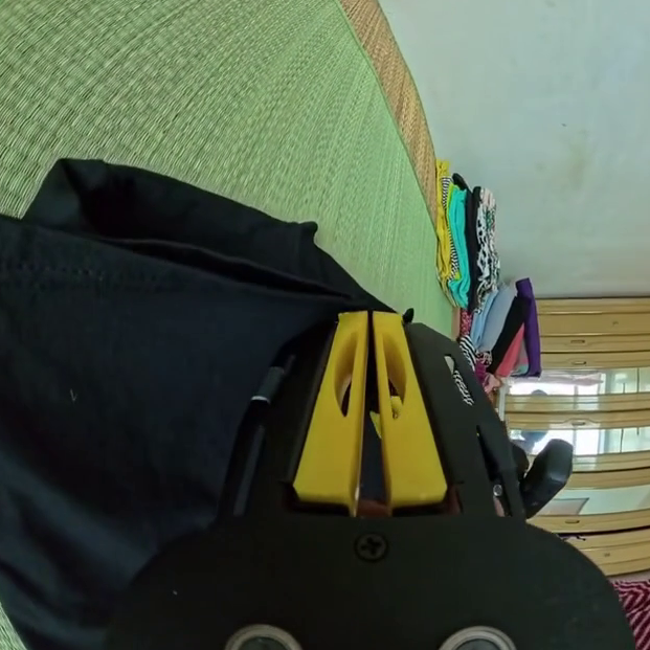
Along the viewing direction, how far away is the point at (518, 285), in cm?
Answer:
around 147.6 centimetres
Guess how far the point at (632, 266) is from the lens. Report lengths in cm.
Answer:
around 112.8 centimetres
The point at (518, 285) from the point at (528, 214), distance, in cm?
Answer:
around 54.4 centimetres
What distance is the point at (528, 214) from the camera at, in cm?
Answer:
around 106.5 centimetres
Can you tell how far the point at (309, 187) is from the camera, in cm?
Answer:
around 29.5 centimetres
